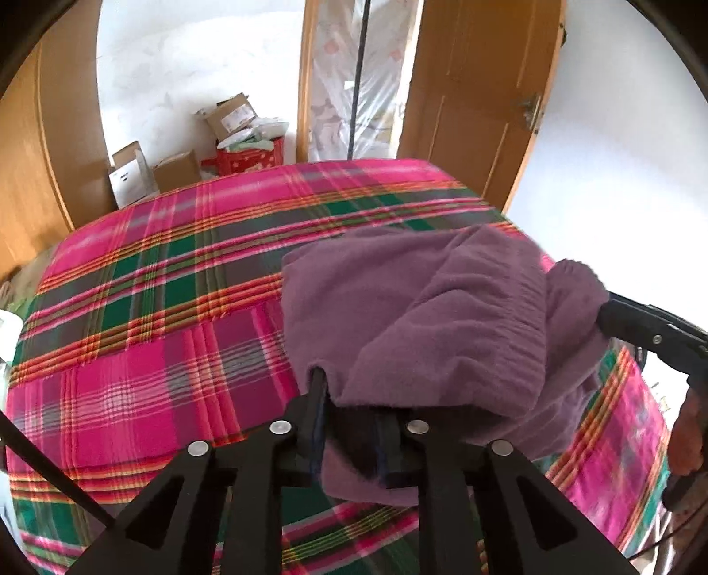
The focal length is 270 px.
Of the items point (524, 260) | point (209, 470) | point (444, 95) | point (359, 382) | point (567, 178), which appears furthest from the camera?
point (444, 95)

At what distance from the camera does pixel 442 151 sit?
4.514 ft

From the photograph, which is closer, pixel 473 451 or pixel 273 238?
pixel 473 451

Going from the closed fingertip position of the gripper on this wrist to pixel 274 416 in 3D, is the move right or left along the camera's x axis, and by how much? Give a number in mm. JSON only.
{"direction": "left", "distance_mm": 53}

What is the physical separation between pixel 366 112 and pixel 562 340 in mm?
1908

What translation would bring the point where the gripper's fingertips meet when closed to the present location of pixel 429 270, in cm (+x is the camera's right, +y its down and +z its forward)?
(4.6, -5.5, 2.8)

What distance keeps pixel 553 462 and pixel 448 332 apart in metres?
0.180

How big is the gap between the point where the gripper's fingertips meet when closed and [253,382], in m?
0.091

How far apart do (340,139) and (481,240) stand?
1.776 metres

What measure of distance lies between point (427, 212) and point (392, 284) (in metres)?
0.255

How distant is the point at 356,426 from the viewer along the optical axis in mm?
104

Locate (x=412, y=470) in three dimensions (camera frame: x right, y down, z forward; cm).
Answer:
(1.6, 4.6, 6.4)

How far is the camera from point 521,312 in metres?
0.110

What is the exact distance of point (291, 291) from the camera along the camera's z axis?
0.583 feet

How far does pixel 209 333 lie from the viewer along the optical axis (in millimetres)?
203

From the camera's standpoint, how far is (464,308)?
112 mm

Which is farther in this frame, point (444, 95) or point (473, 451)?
point (444, 95)

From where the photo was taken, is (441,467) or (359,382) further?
(359,382)

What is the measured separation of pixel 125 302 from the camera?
209 mm

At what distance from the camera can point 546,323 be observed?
11.1cm

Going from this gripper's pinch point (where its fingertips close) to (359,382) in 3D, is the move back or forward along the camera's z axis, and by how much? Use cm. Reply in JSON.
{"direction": "back", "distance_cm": 3.4}

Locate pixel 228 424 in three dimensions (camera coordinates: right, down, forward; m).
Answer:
(-0.084, 0.081, 0.159)

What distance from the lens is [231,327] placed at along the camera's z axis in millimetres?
209

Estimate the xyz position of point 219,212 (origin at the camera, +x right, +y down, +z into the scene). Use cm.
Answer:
(-17.8, -12.3, 32.0)

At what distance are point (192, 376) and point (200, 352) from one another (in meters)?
0.021

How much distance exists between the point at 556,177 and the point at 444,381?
1.507 metres

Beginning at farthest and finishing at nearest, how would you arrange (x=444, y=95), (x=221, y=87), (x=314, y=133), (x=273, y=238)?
(x=314, y=133) > (x=444, y=95) > (x=221, y=87) > (x=273, y=238)
